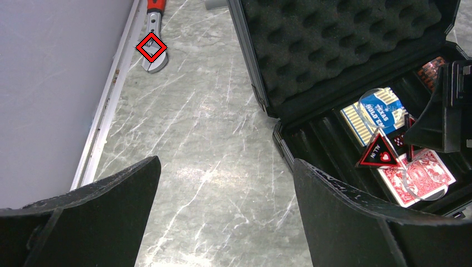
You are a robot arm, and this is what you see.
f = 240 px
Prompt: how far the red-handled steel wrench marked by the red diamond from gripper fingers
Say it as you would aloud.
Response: fifteen inches

